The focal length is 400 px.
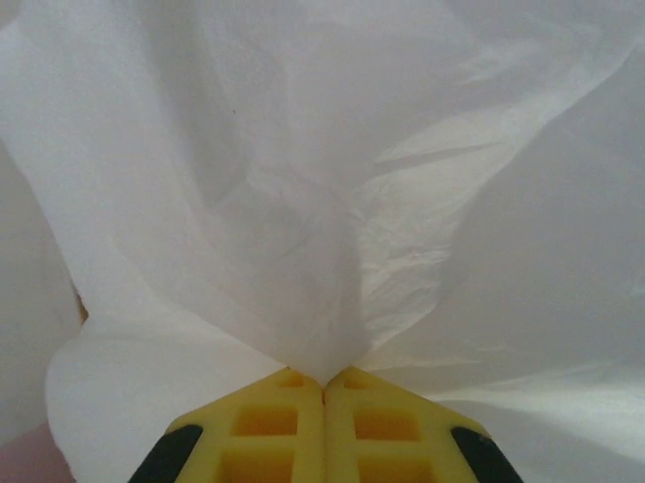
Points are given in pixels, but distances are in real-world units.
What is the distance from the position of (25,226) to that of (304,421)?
0.23m

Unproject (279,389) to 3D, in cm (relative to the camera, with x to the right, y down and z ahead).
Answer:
(-0.8, 2.9, 7.6)

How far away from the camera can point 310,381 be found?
80 millimetres

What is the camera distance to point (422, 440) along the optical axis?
0.200ft

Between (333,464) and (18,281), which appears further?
(18,281)

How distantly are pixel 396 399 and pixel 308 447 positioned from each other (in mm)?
21

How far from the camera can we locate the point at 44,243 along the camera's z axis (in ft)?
0.71

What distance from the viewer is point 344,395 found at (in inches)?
2.89

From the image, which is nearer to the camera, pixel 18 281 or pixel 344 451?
pixel 344 451

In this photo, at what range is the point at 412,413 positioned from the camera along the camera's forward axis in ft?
0.23

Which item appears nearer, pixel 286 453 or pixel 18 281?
pixel 286 453

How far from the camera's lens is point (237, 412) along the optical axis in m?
0.07

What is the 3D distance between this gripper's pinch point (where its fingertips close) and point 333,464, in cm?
3.8

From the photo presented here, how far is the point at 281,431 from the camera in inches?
2.86

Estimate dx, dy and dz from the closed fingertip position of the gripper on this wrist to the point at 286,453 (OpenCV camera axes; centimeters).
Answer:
(-0.6, -0.2, -3.6)

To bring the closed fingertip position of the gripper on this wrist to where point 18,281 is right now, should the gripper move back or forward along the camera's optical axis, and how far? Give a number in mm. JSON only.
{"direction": "forward", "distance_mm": 125}

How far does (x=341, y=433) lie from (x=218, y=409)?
22mm

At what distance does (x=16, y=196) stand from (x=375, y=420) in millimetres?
240

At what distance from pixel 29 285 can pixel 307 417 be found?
220 mm

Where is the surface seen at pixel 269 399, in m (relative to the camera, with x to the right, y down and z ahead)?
(-0.009, 0.029, 0.072)

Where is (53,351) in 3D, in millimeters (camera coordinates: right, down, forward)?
(-146, 61, 215)

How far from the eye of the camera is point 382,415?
0.232ft

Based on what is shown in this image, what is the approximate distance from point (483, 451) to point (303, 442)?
0.03m

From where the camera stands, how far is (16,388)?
0.720 ft
